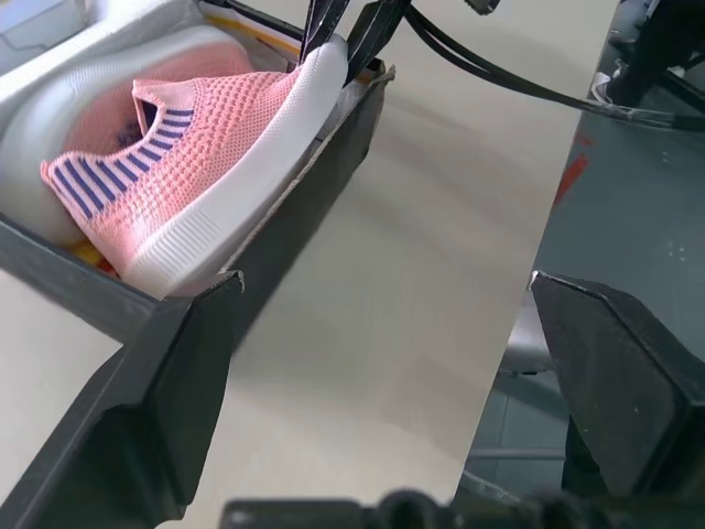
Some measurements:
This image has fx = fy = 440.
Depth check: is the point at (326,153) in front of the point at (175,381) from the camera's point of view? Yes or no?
no
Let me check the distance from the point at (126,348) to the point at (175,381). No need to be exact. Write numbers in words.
one centimetre
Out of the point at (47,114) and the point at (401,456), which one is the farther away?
the point at (401,456)
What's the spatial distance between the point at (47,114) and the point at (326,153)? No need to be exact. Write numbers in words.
eleven centimetres
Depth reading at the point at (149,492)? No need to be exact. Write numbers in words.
seven centimetres
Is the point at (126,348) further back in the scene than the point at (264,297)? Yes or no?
no
